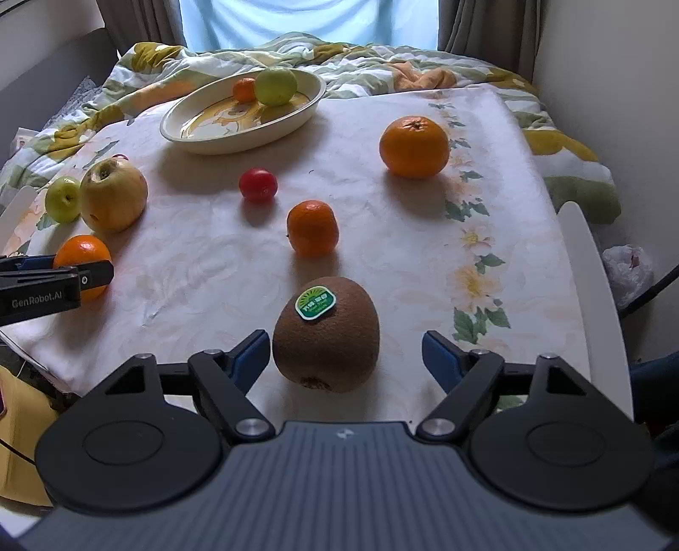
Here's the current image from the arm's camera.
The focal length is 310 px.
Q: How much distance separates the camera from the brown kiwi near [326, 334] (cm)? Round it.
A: About 11 cm.
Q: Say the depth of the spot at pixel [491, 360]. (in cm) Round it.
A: Roughly 9 cm from the viewpoint.
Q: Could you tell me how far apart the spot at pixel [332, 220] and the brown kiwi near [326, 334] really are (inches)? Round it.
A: About 4 in, straight-line.
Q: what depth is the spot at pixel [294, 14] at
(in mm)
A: About 1148 mm.
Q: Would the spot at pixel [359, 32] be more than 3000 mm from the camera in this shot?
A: no
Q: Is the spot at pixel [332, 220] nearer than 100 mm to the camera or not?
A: no
